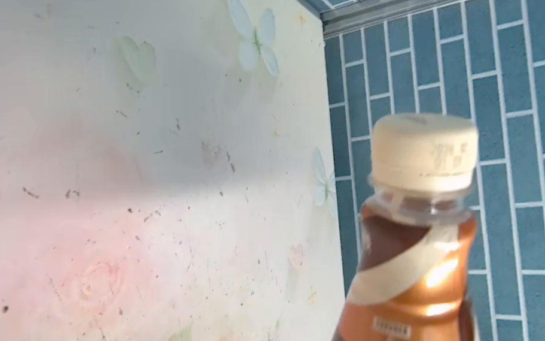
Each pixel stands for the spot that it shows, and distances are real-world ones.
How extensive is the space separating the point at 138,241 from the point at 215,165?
0.357 feet

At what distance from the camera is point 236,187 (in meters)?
0.42

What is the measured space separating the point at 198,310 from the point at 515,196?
1.610 feet

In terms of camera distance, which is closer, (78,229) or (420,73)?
(78,229)

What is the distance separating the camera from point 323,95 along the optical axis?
643 mm

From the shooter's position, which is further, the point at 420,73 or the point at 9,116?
the point at 420,73

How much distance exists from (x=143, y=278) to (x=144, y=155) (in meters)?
0.09

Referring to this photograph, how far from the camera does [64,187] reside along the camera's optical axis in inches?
10.36

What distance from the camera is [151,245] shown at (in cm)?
31.6

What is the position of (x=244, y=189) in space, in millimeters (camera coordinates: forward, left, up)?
(431, 28, -20)

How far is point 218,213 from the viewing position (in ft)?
1.27

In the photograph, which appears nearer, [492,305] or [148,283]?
[148,283]

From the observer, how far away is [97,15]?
296 millimetres

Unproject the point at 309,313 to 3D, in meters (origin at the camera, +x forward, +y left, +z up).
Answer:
(0.529, -0.051, -0.178)

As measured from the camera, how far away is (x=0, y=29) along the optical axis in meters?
0.24

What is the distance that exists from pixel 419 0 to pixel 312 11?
0.572 ft

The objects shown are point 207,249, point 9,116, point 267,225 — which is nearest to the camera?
point 9,116

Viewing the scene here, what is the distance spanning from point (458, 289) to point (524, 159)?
59.1cm

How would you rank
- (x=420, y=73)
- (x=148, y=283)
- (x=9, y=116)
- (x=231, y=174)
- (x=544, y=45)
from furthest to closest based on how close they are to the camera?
(x=420, y=73) > (x=544, y=45) > (x=231, y=174) > (x=148, y=283) > (x=9, y=116)

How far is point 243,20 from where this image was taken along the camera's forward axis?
0.46m

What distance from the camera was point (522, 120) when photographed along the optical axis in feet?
1.89

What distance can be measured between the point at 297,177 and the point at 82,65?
31.1cm

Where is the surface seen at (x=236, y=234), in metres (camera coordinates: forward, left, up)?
(0.408, 0.036, -0.061)
